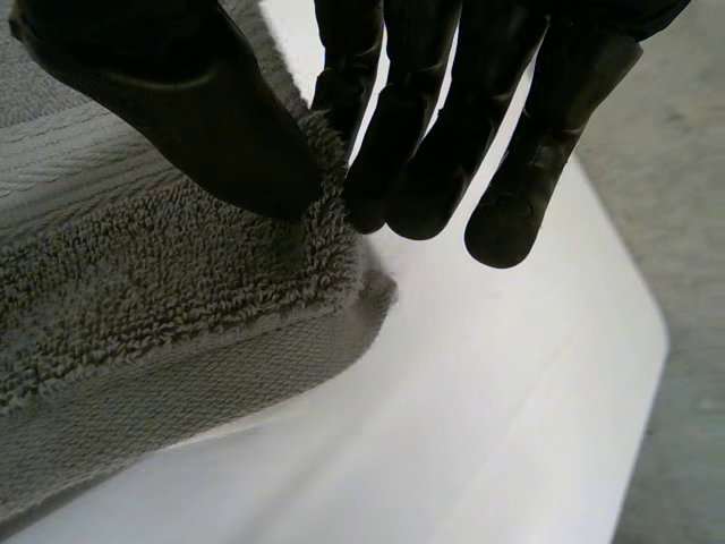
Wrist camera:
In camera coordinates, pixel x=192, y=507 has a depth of 16.9 cm.
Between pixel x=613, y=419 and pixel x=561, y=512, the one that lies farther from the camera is pixel x=613, y=419.
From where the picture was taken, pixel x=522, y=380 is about 32.3 cm away.
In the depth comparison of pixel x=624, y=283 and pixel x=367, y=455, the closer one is pixel x=367, y=455.
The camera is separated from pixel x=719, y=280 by 51.0 cm.
